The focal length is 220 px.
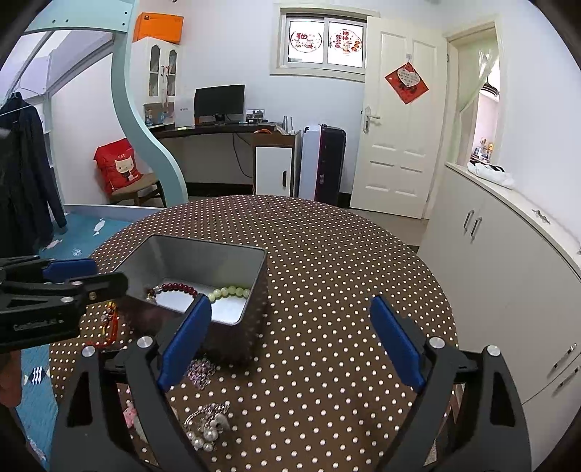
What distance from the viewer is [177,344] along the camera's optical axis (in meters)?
0.07

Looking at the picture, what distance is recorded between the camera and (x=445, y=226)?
0.98 metres

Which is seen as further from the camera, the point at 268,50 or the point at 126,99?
the point at 268,50

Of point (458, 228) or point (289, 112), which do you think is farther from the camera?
point (289, 112)

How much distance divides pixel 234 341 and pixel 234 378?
0.150 feet

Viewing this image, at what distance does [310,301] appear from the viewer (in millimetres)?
246

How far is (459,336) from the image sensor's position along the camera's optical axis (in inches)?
28.34

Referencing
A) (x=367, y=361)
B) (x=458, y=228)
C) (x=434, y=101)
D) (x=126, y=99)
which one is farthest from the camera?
(x=434, y=101)

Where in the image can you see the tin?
(261, 291)

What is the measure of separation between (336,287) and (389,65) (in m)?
2.13

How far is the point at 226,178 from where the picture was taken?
2301mm

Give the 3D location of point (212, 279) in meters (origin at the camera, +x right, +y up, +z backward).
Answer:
(-0.091, -0.050, -0.247)

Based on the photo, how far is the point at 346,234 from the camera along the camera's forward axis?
377 millimetres

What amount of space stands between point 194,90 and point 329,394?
8.142 feet

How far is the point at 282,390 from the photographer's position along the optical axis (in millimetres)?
155

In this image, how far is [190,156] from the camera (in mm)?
2195

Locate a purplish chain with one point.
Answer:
(202, 370)

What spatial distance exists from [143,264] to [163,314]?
0.10 m

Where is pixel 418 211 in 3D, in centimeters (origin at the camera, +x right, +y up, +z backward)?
(134.9, 27.2, -209.4)
